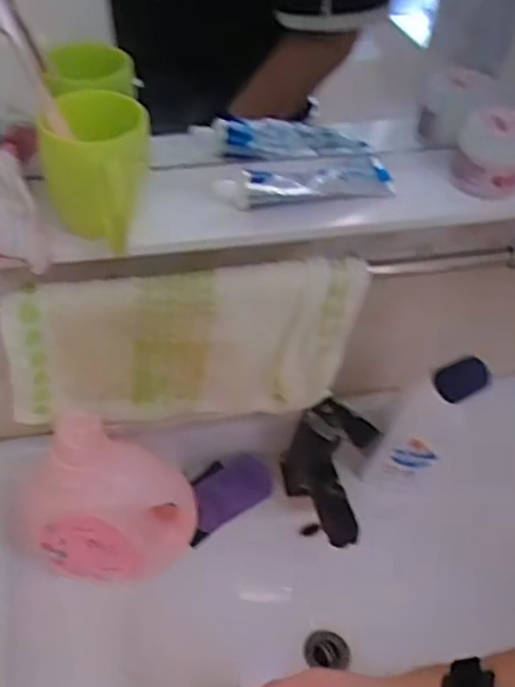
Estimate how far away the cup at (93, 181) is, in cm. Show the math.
Edge pixels: (116, 91), (116, 252)
Physical size ≈ 12.8 cm
Size in pixels = 252 − 91 = 161 px
Focal length ≈ 670 px
Depth = focal length × physical size / size in pixels = 670 × 12.8 / 161 = 53.3 cm
